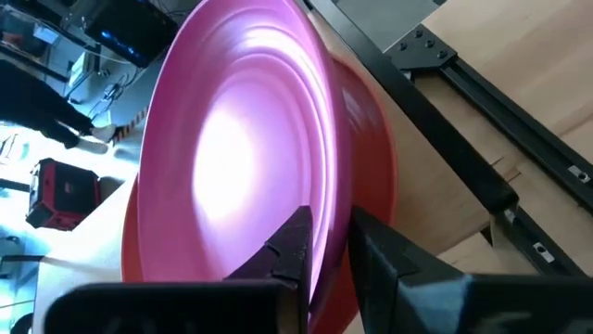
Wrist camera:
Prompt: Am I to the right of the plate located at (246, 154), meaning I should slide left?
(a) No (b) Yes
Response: b

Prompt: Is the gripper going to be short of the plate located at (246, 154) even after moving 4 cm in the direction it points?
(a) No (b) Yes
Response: b

